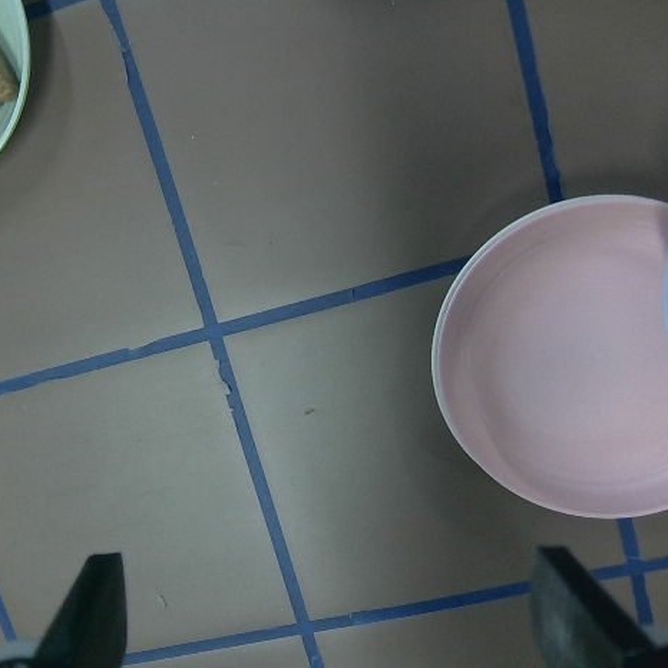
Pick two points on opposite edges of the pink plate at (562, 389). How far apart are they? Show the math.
Physical size ≈ 20.2 cm
Opposite edges: (541, 210), (602, 516)
Apparent size = sqrt((602 - 541)^2 + (516 - 210)^2) = 312 px
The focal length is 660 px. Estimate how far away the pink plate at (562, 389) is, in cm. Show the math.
Distance from the camera = focal length * physical size / apparent size = 660 * 20.2 / 312 = 42.7 cm
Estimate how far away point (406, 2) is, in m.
0.410
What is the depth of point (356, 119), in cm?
42.9
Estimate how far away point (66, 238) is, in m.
0.472
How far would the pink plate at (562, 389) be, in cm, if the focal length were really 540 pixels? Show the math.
Distance from the camera = focal length * physical size / apparent size = 540 * 20.2 / 312 = 35.0 cm
